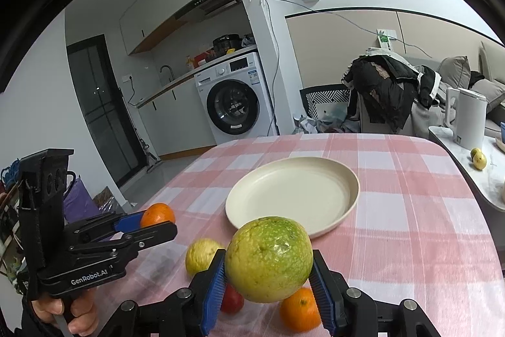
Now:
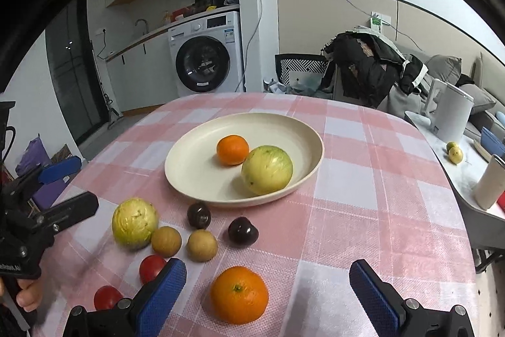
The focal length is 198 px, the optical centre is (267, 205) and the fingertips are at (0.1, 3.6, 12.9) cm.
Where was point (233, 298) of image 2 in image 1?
[300, 309]
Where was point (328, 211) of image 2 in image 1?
[368, 237]
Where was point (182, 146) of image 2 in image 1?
[238, 191]
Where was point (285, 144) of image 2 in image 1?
[326, 184]
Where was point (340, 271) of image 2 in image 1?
[381, 285]
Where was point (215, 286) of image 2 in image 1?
[283, 303]
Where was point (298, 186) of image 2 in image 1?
[342, 220]
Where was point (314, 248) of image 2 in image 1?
[359, 268]
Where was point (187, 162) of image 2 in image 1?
[245, 205]
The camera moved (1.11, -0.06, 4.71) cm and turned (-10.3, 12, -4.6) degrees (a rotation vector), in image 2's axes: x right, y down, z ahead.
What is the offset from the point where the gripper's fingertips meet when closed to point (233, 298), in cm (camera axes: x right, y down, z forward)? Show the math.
Match in image 1: (300, 309)
Lens distortion: too large to triangulate
Depth ≈ 12.1 cm
Right of the camera ≈ -2.3 cm
Down from the camera ≈ 6.2 cm
Offset = (right, down, depth) − fingertips = (-2.3, 6.2, 12.1) − (0.1, 3.6, 12.9) = (-2.4, 2.6, -0.8) cm
If I closed now, would that point be between the fingertips? no
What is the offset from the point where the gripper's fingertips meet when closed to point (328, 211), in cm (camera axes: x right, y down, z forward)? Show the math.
Match in image 1: (368, 237)
Lens distortion: too large to triangulate
Depth ≈ 20.9 cm
Right of the camera ≈ 6.6 cm
Down from the camera ≈ 0.6 cm
Offset = (right, down, depth) − fingertips = (6.6, 0.6, 20.9) − (0.1, 3.6, 12.9) = (6.5, -3.0, 8.0) cm
If I closed now, would that point be between the fingertips? no
